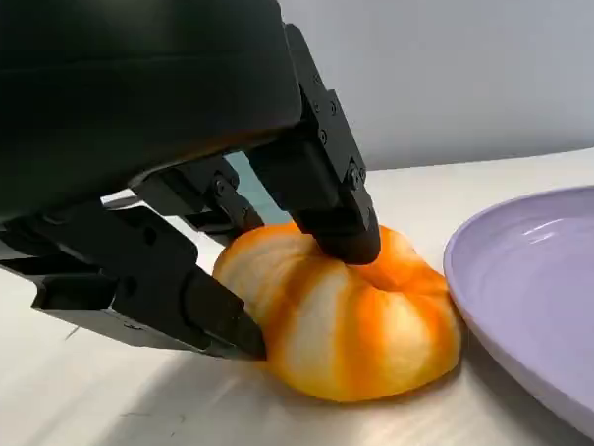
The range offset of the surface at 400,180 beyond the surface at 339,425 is 274 millimetres.
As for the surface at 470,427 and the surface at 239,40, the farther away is the surface at 470,427.
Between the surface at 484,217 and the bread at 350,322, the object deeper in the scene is the surface at 484,217.
